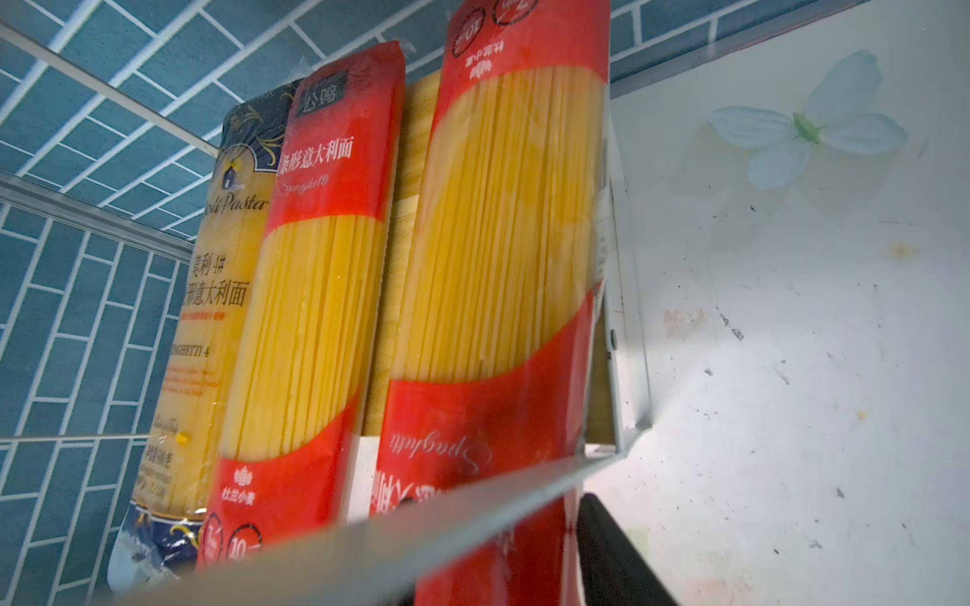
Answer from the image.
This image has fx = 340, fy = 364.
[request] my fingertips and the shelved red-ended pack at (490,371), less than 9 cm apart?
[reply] Yes.
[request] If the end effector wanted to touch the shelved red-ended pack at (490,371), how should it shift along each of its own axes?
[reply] 0.1 cm right, then 2.2 cm up, then 3.1 cm forward.
